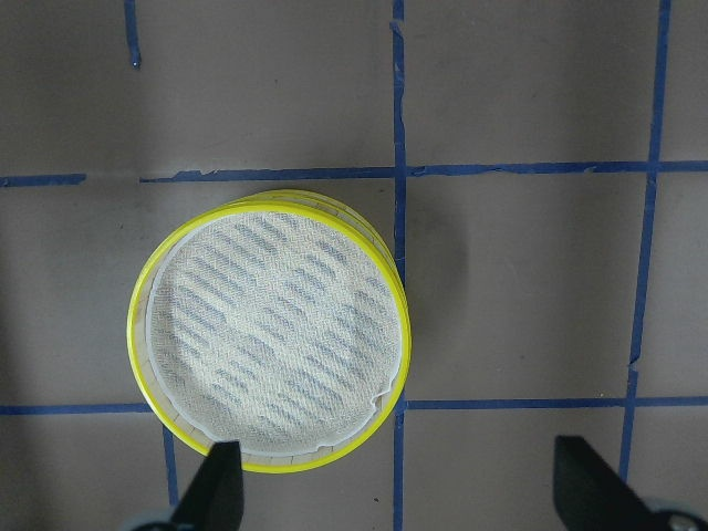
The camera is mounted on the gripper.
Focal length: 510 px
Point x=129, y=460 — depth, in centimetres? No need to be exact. Roughly 55 centimetres
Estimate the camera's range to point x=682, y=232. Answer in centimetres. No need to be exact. Roughly 49 centimetres
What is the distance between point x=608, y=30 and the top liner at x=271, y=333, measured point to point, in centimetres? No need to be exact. Roughly 40 centimetres
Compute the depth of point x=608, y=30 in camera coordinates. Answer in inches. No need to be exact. Roughly 18 inches
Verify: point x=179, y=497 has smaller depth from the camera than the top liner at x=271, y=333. No
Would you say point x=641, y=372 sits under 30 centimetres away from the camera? No
